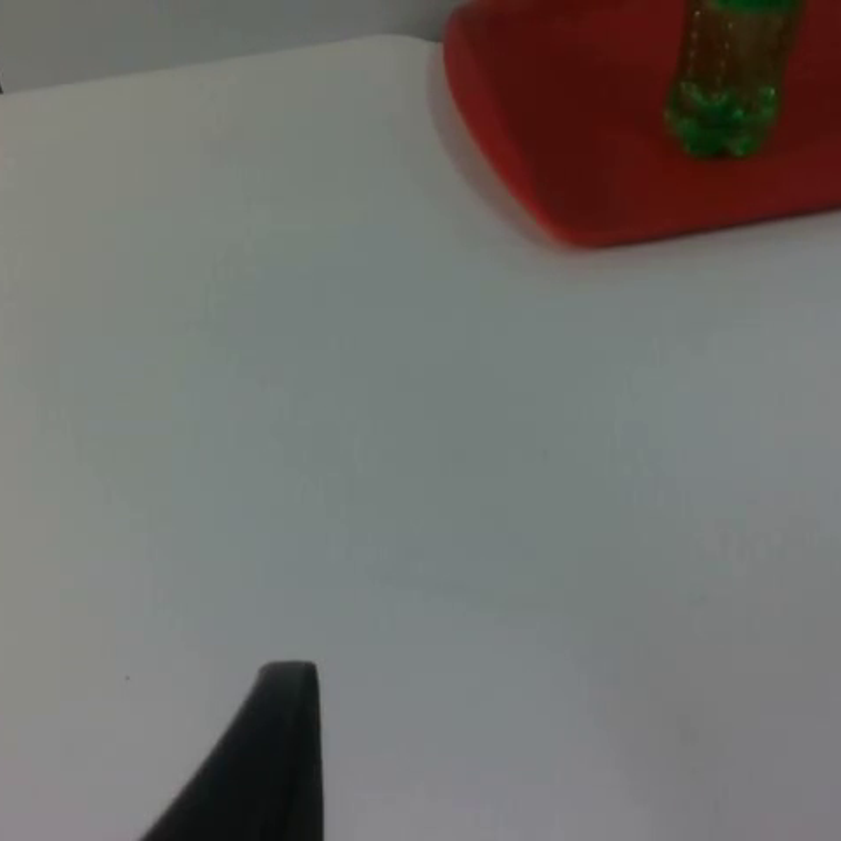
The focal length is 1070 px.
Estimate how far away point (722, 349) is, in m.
0.55
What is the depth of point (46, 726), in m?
0.43
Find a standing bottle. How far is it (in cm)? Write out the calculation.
Location: (726, 79)
Endpoints: (677, 63), (780, 85)
Size in pixels = √((780 − 677)² + (85 − 63)²) = 105 px
Physical size ≈ 5.9 cm
Distance from the camera = focal length × physical size ÷ size in pixels = 1070 × 5.9 ÷ 105 = 60.1 cm
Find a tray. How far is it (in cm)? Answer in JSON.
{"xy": [568, 142], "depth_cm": 65.5}
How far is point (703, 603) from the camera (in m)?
0.46
